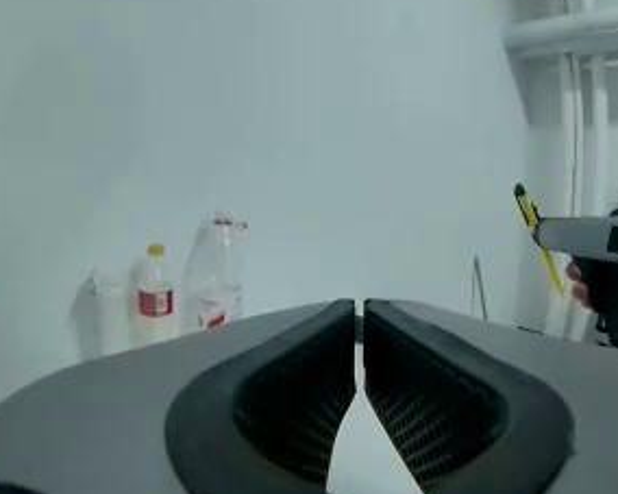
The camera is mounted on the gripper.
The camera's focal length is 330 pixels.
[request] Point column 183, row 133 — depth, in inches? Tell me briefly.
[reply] 24.4 inches or so.
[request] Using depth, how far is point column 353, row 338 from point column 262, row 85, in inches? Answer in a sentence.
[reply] That's roughly 28.4 inches.
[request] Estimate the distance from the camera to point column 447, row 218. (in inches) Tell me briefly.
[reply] Depth: 54.5 inches.
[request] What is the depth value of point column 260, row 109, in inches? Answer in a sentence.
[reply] The camera is 28.1 inches from point column 260, row 109.
